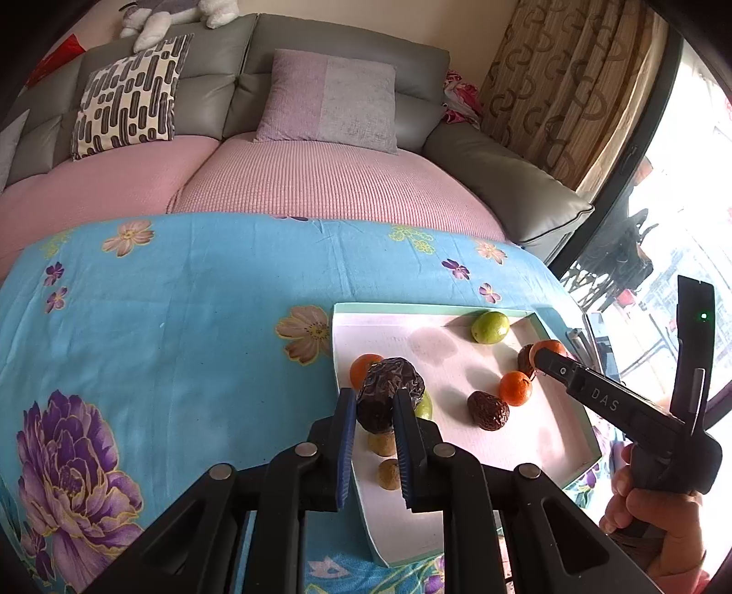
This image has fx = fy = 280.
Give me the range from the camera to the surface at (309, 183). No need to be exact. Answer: 47 centimeters.
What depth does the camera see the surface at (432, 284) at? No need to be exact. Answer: 37 centimeters.
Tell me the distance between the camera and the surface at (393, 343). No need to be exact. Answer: 29 centimeters.
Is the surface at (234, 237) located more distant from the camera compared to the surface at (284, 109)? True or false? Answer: False.
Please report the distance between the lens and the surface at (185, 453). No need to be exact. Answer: 16 centimeters.
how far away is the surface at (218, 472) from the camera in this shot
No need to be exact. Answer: 7 centimeters.
